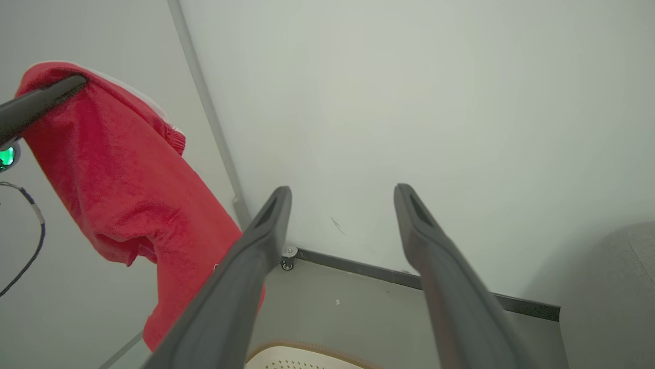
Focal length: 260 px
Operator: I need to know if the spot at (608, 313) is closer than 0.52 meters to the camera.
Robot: Yep
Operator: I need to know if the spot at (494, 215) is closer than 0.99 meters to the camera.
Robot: Yep
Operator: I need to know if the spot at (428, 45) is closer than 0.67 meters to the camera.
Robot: Yep
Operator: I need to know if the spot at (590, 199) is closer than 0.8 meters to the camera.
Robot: Yep
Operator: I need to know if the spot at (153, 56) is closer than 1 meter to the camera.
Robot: Yep
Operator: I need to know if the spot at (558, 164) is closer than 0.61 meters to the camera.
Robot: Yep
